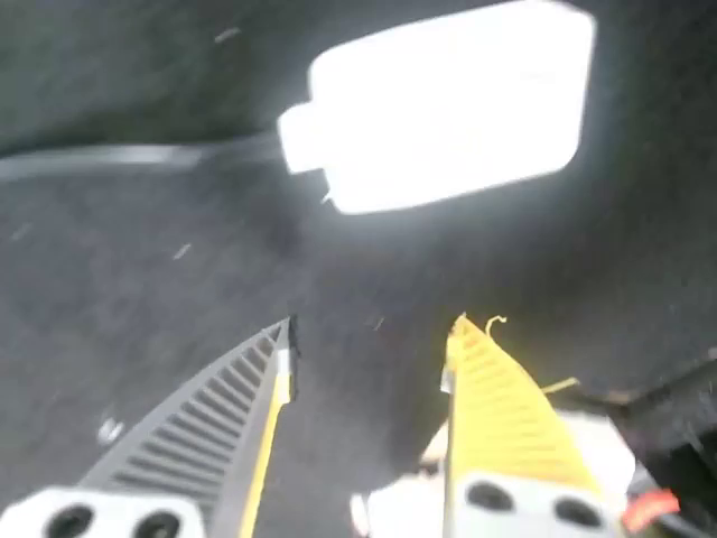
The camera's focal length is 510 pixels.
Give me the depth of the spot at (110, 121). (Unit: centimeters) About 11.1 centimeters from the camera.
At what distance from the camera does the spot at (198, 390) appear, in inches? That's 3.9 inches.
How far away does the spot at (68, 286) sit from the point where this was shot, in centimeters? Depth: 13.1 centimeters.
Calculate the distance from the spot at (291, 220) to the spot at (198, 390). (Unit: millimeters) It's about 50 millimeters.
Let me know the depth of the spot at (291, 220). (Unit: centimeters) I'd estimate 13.0 centimeters.
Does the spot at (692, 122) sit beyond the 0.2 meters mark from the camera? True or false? false
